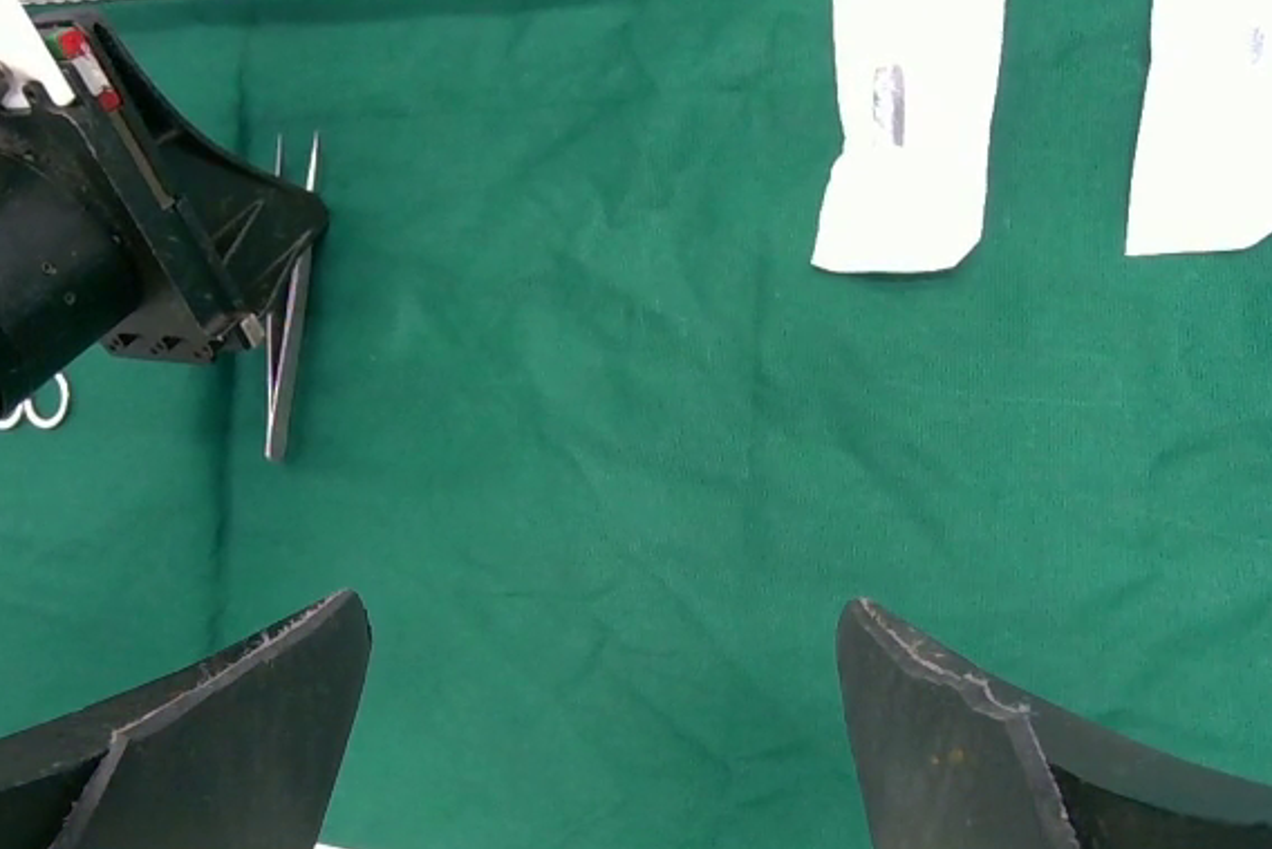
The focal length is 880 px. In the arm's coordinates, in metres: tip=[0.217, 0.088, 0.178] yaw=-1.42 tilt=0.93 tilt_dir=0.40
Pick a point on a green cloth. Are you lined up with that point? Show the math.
Green cloth: pixel (614, 449)
Going straight down, the gripper lands at: (766, 570)
Gap right in the image ≈ -0.055 m
Gap up in the image ≈ 0.043 m
Image right, in the arm's axes = (cos(yaw), sin(yaw)) = (cos(-1.42), sin(-1.42)) = (0.150, -0.989)
Image up, in the arm's axes = (-sin(yaw), cos(yaw)) = (0.989, 0.150)
Move = gap right * image right + gap up * image up = -0.055 * (0.150, -0.989) + 0.043 * (0.989, 0.150) = (0.034, 0.061) m
Goal = tip + move = (0.217, 0.088) + (0.034, 0.061) = (0.251, 0.149) m
Distance to move = sqrt(0.034^2 + 0.061^2) = 0.070 m
Lined up (within 0.02 m)? 0.070 >= 0.02, so no
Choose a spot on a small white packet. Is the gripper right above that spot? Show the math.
Small white packet: pixel (917, 30)
Going straight down, the gripper lands at: (766, 570)
Gap right in the image ≈ 0.050 m
Gap up in the image ≈ 0.175 m
Image right, in the arm's axes = (cos(yaw), sin(yaw)) = (cos(-1.42), sin(-1.42)) = (0.150, -0.989)
Image up, in the arm's axes = (-sin(yaw), cos(yaw)) = (0.989, 0.150)
Move = gap right * image right + gap up * image up = 0.050 * (0.150, -0.989) + 0.175 * (0.989, 0.150) = (0.181, -0.023) m
Goal = tip + move = (0.217, 0.088) + (0.181, -0.023) = (0.398, 0.065) m
Distance to move = sqrt(0.181^2 + (-0.023)^2) = 0.182 m
Lined up (within 0.02 m)? 0.182 >= 0.02, so no
